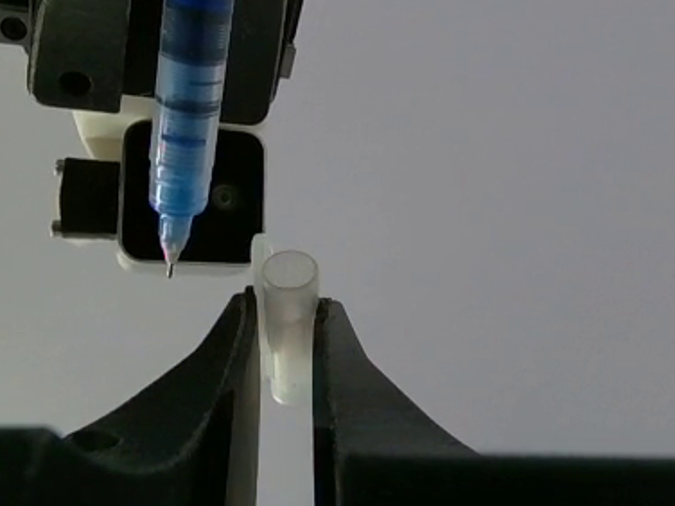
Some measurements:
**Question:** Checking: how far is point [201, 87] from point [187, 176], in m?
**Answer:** ~0.015 m

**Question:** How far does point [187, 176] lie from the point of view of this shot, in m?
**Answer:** 0.109 m, roughly.

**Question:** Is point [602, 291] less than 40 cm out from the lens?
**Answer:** no

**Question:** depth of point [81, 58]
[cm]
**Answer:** The camera is 15.1 cm from point [81, 58].

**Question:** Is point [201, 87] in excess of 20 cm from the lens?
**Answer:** no

